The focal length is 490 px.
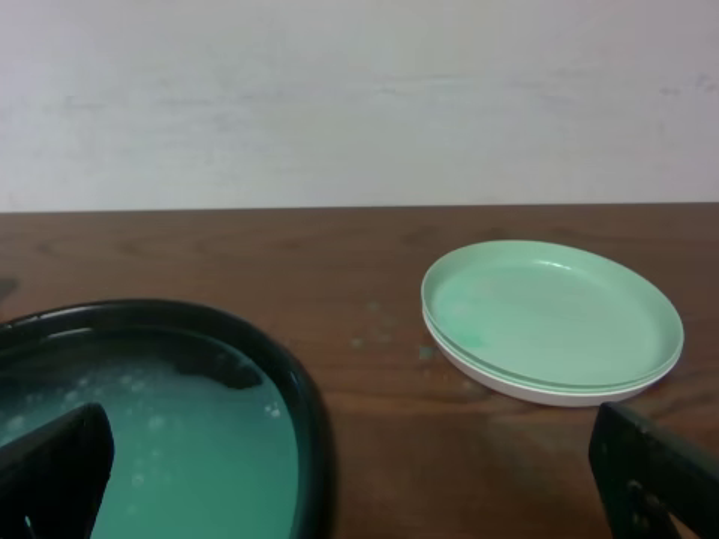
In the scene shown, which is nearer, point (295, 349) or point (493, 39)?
point (295, 349)

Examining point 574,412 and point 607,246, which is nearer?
point 574,412

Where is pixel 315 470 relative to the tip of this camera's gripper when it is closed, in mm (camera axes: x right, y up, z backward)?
(-22, -80, -179)

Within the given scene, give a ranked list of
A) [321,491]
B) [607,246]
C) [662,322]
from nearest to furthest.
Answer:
[321,491] < [662,322] < [607,246]

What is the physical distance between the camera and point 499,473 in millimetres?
279

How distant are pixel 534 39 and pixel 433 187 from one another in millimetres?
190

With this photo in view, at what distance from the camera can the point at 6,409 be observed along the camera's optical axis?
0.331 meters

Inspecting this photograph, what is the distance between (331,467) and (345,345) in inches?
4.47

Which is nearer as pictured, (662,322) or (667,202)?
(662,322)

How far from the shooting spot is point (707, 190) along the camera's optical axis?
0.576 metres

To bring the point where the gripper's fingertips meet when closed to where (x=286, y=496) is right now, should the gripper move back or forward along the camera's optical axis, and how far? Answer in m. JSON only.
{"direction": "forward", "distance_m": 0.173}

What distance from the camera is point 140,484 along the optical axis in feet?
0.914

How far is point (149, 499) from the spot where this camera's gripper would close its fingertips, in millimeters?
231

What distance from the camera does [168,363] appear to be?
367mm

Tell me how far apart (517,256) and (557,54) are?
0.231 meters

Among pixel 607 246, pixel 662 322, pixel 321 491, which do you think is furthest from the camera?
pixel 607 246

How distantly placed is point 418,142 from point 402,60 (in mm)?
93

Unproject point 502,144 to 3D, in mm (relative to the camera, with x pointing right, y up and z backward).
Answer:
(165, 145, -566)

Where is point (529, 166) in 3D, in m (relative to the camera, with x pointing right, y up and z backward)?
(0.199, 0.121, -0.577)

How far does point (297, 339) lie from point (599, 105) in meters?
0.417

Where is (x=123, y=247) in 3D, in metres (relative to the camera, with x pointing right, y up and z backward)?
(-0.276, 0.025, -0.557)

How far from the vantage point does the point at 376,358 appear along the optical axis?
369mm

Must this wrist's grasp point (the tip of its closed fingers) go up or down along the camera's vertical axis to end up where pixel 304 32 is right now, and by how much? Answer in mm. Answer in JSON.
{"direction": "up", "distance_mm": 290}

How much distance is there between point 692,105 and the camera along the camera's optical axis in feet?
1.733

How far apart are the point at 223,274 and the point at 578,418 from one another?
34.2 cm

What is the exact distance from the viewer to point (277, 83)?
0.547m

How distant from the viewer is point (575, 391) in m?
0.312
